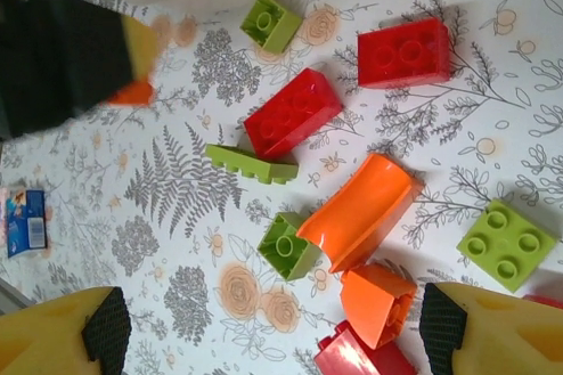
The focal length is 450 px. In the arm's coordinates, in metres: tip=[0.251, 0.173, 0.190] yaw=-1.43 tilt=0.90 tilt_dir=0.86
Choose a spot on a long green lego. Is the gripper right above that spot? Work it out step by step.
Long green lego: pixel (235, 159)
Going straight down, the gripper lands at: (484, 255)
Gap right in the image ≈ -0.152 m
Gap up in the image ≈ 0.062 m
Image right, in the arm's axes = (cos(yaw), sin(yaw)) = (cos(-1.43), sin(-1.43)) = (0.140, -0.990)
Image up, in the arm's axes = (-sin(yaw), cos(yaw)) = (0.990, 0.140)
Move = gap right × image right + gap up × image up = -0.152 × (0.140, -0.990) + 0.062 × (0.990, 0.140) = (0.040, 0.159) m
Target = tip + move = (0.251, 0.173) + (0.040, 0.159) = (0.291, 0.332) m
Length of the move = √(0.040² + 0.159²) = 0.164 m
Lined up (within 0.02 m)? 0.164 ≥ 0.02, so no
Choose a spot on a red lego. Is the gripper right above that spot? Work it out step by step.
Red lego: pixel (407, 55)
Going straight down, the gripper lands at: (484, 255)
Gap right in the image ≈ -0.029 m
Gap up in the image ≈ 0.108 m
Image right, in the arm's axes = (cos(yaw), sin(yaw)) = (cos(-1.43), sin(-1.43)) = (0.140, -0.990)
Image up, in the arm's axes = (-sin(yaw), cos(yaw)) = (0.990, 0.140)
Move = gap right × image right + gap up × image up = -0.029 × (0.140, -0.990) + 0.108 × (0.990, 0.140) = (0.103, 0.044) m
Target = tip + move = (0.251, 0.173) + (0.103, 0.044) = (0.354, 0.217) m
Length of the move = √(0.103² + 0.044²) = 0.112 m
Lined up (within 0.02 m)? 0.112 ≥ 0.02, so no
